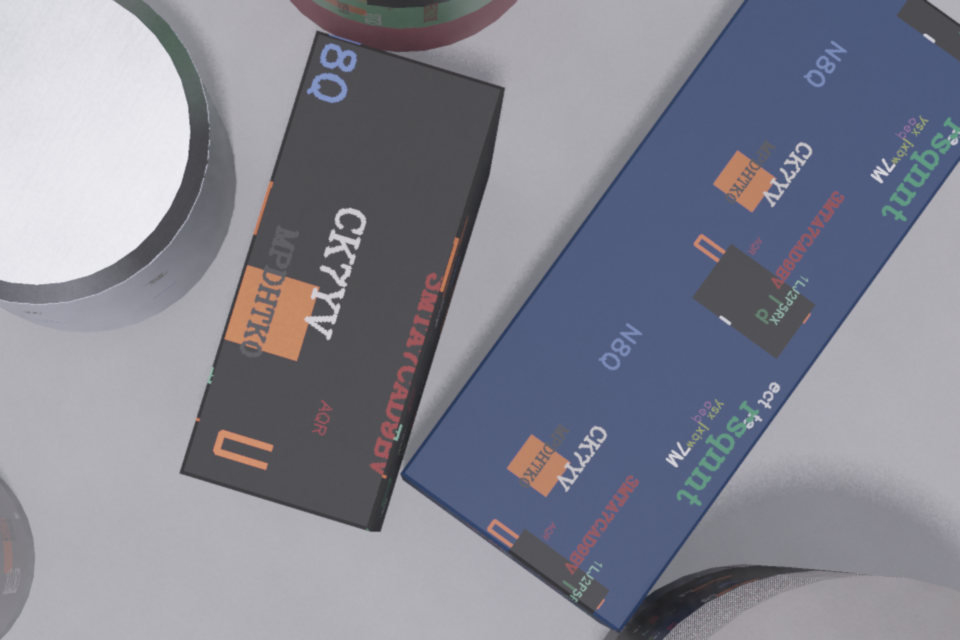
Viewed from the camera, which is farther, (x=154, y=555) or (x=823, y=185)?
(x=154, y=555)

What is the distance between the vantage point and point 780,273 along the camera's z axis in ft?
2.440

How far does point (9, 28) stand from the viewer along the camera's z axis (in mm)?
724

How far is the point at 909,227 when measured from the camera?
2.444ft

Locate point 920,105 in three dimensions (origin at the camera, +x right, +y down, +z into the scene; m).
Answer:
(0.098, -0.048, 0.747)

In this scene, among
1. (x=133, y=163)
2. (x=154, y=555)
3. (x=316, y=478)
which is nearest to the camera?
(x=316, y=478)

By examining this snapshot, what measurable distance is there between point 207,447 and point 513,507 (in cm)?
10.0

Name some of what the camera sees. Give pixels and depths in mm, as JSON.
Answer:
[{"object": "box", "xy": [346, 283], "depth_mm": 665}]

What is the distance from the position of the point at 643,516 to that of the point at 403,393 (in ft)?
0.315

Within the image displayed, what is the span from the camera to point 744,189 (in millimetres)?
745

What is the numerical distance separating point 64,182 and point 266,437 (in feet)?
0.303

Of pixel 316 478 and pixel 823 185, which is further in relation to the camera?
pixel 823 185

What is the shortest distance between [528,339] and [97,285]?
96 mm

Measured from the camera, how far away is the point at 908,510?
2.725 feet

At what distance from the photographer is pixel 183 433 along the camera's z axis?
829 mm

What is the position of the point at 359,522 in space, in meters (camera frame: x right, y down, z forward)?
(-0.024, 0.040, 0.662)

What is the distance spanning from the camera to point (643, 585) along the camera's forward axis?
2.423 ft

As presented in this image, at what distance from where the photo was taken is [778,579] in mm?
654
